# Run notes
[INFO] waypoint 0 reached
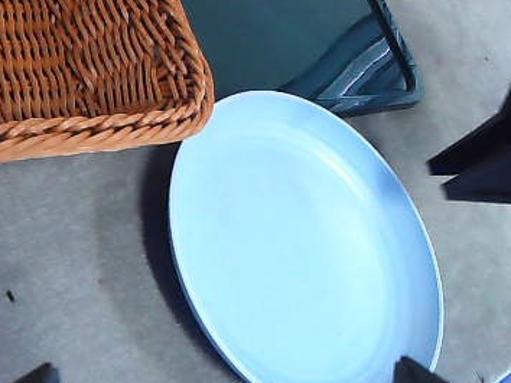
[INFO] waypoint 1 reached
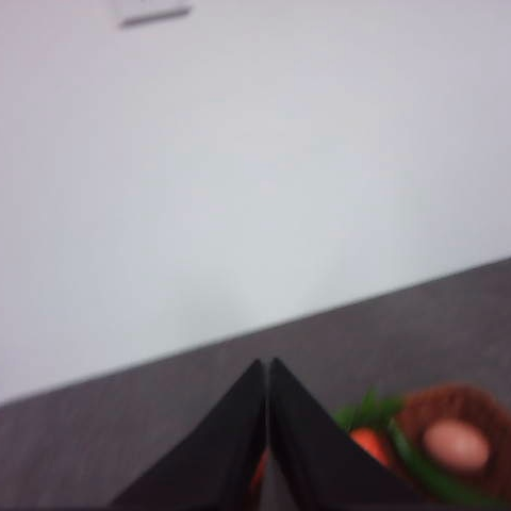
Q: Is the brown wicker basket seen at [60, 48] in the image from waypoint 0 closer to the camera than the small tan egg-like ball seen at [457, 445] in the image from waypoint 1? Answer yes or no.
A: Yes.
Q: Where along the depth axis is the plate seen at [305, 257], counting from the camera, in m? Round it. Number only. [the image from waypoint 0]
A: 0.40
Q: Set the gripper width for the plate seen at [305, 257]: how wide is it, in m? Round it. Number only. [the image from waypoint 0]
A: 0.20
